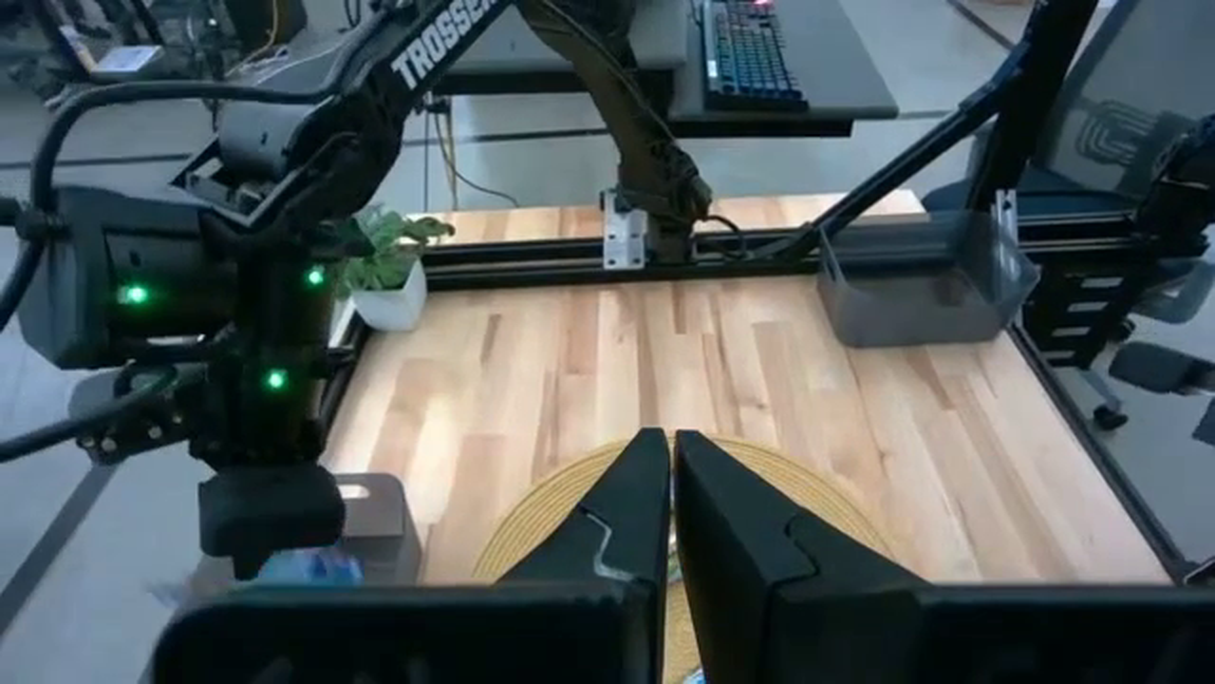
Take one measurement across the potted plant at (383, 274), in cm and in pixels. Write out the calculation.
Actual size ≈ 12.4 cm
Edge pixels: (365, 320), (406, 218)
Size in pixels = √((406 − 365)² + (320 − 218)²) = 110 px
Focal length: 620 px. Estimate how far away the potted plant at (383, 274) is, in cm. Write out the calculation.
Depth = focal length × actual size / size in pixels = 620 × 12.4 / 110 = 69.9 cm
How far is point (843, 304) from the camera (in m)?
0.653
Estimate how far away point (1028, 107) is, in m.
0.612
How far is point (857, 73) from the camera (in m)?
1.015
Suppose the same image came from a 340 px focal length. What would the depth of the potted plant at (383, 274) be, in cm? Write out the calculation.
Depth = focal length × actual size / size in pixels = 340 × 12.4 / 110 = 38.3 cm
